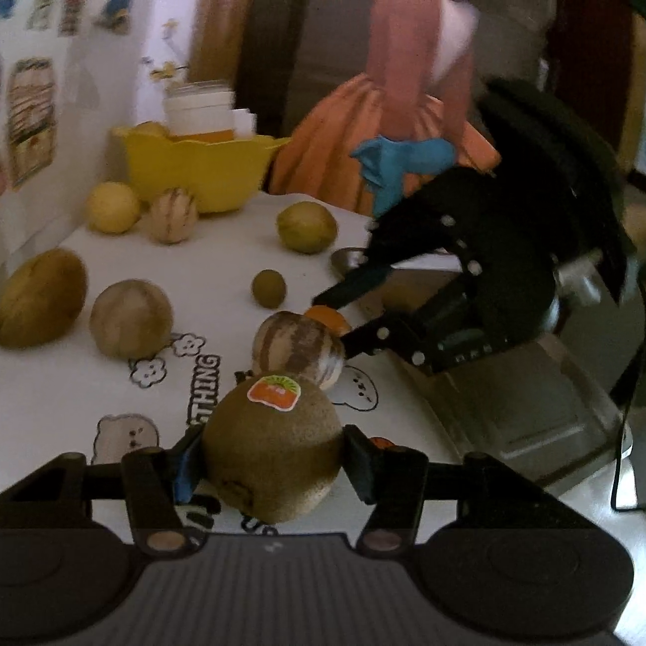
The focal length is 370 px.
In this photo, which edge of the small striped fruit near (174, 216) faces toward the brown kiwi: left or right?

right

Suppose the small green fruit near (269, 287) stays put and the brown oval fruit near (40, 306) gets nudged away from it. Seen from the camera, does the brown oval fruit near (40, 306) slide left or right?

left

If this photo were flipped top-to-bottom, would the small green fruit near (269, 287) be to the right or left of the tan round fruit near (132, 318)?

right

Suppose the brown kiwi gets towed away from the small striped fruit near (174, 216). Which side of the brown kiwi is at the back, right or left?

left

If the image is read out row by row starting from the top, is the brown kiwi reached before the tan round fruit near (132, 318)?

no

To put the metal tray near (520, 398) dead centre, is aiming the camera a bit more to the right the correct fix?

yes

